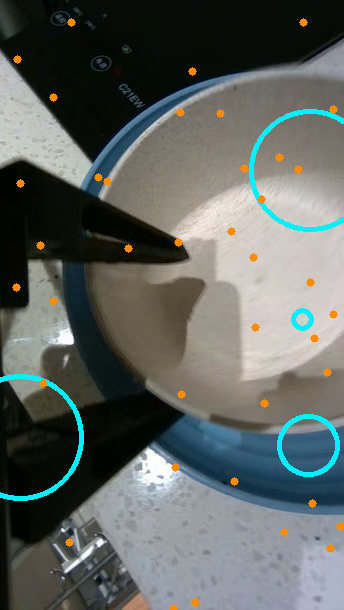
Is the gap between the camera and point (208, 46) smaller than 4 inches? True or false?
false
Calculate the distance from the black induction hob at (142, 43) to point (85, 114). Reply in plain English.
Just about 3.0 inches.
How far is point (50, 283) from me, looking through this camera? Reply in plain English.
6.9 inches.
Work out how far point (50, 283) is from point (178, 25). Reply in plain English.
That's roughly 8.4 inches.
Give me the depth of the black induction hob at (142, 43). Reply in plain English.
Maybe 8.7 inches.
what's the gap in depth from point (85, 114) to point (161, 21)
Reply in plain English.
My estimate is 1.2 inches.
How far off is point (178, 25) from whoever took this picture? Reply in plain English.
I'd estimate 9.1 inches.
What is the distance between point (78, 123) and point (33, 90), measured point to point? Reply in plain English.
roughly 1.7 inches
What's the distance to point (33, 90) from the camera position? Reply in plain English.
8.1 inches from the camera.
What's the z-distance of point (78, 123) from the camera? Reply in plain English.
Its depth is about 7.7 inches.
